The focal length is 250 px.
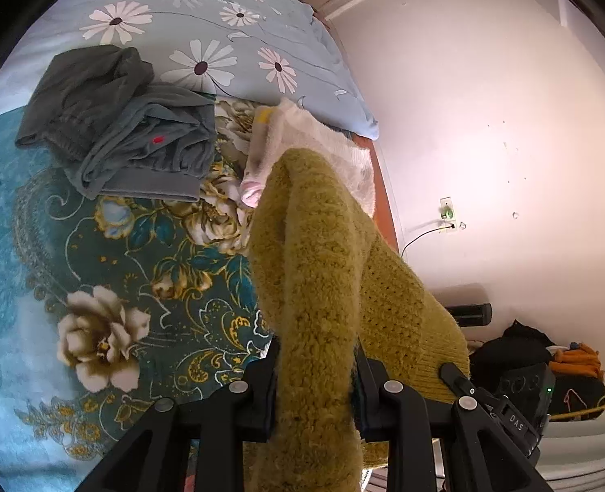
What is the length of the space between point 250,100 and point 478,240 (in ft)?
5.054

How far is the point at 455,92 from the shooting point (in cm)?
108.8

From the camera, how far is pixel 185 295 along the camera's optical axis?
1.146ft

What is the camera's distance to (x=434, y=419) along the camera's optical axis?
0.056 metres

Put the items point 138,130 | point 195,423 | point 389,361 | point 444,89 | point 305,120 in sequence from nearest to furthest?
point 195,423 → point 389,361 → point 138,130 → point 305,120 → point 444,89

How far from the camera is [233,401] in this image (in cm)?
6.4

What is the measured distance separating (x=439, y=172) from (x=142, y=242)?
1.634m

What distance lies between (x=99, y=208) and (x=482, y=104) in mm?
1718

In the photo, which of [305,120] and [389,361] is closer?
[389,361]

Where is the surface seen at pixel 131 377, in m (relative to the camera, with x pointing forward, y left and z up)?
(0.253, 0.246, -0.178)

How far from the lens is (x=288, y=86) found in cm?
56.5

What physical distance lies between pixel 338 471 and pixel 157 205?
0.401 metres

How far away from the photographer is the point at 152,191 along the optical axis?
1.087 feet

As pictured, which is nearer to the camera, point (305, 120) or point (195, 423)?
point (195, 423)

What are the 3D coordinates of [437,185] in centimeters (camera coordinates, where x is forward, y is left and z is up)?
(144.2, -88.6, 41.8)

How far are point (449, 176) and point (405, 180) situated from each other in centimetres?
32.4

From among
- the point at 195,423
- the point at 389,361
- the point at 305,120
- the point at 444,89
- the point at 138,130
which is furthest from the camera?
the point at 444,89

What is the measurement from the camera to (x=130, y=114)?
289 mm

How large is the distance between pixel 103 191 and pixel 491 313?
6.796 feet

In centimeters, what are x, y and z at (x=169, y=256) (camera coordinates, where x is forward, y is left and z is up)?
(34.6, 20.5, -1.3)

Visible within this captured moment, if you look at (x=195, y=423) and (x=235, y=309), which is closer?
(x=195, y=423)

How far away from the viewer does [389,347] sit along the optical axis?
141 millimetres

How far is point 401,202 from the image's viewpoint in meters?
1.684
